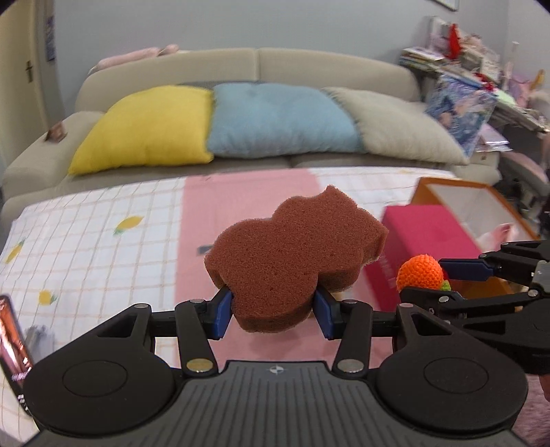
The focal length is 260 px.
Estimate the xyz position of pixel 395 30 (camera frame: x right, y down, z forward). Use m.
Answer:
(0.760, -1.281, 1.138)

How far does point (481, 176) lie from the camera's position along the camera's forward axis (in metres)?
0.818

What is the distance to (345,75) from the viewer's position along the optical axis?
1.156 meters

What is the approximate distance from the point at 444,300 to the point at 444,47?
193.8cm

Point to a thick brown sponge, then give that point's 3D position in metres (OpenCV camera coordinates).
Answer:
[296, 254], at (0.012, 0.014, 0.152)

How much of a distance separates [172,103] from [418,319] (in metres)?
0.783

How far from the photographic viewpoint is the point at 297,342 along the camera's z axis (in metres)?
0.298

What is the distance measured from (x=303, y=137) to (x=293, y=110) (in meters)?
0.098

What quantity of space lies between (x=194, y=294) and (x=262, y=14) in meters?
1.429

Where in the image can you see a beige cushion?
(395, 127)

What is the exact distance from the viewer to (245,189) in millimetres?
532

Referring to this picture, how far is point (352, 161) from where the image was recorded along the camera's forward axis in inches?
27.02

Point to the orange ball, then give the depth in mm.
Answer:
(419, 274), 174 mm

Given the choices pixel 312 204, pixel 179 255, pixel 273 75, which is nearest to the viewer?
pixel 312 204

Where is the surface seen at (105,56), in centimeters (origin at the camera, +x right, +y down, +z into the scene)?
(-97.7, -99.4, 96.2)

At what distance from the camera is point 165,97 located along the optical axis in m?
0.678

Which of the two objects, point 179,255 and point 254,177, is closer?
point 179,255

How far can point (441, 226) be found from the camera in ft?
0.957

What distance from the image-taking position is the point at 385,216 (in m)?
0.312

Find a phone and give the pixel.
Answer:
(13, 343)

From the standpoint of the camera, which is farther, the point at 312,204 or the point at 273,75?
the point at 273,75
